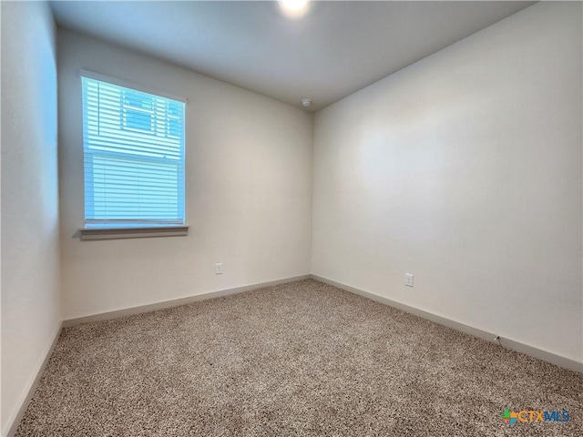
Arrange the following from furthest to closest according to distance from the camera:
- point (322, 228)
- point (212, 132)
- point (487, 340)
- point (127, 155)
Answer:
point (322, 228)
point (212, 132)
point (127, 155)
point (487, 340)

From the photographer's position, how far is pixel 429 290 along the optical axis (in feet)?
7.72

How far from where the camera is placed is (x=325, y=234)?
349 centimetres

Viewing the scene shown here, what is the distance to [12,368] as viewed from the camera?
3.65 feet

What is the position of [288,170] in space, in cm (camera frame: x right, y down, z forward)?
(-4, -66, 342)

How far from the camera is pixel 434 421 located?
3.92 feet

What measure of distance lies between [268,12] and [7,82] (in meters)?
1.59

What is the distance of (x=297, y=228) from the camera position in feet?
11.7

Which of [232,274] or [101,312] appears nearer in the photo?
[101,312]

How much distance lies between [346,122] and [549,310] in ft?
8.53

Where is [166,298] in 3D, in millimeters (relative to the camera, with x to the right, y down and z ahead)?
(-1294, 823, 2551)

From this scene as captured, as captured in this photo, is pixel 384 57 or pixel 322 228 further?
pixel 322 228

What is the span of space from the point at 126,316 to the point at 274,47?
111 inches

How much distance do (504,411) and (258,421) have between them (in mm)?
1255

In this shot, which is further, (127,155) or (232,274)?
(232,274)

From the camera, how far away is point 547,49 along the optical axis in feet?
5.51

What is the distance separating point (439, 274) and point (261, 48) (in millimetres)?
2612

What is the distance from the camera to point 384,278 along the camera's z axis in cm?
274

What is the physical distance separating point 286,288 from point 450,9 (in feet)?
10.1

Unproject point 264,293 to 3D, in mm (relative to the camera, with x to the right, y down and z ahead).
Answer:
(-329, 920, 3021)

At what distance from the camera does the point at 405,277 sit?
2.54 meters

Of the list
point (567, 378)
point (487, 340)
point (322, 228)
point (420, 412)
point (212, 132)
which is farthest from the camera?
point (322, 228)

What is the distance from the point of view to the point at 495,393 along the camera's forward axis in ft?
4.57
